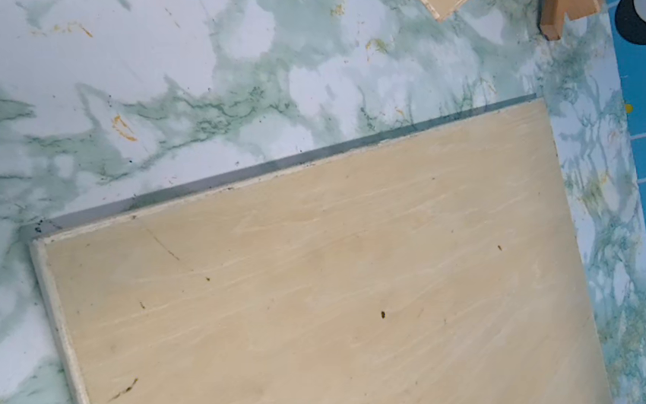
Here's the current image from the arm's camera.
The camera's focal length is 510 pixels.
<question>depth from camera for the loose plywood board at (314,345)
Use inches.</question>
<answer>That's 10.1 in.</answer>
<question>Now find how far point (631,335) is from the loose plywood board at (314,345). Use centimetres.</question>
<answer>Roughly 49.7 cm in a straight line.</answer>
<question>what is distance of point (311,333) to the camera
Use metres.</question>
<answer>Somewhere near 0.255 m.</answer>
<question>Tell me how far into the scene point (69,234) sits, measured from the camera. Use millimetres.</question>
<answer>It's 177 mm away.</answer>
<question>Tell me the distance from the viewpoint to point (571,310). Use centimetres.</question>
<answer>Maybe 48.2 cm.</answer>
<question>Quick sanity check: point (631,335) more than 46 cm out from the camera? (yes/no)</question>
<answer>Yes.</answer>
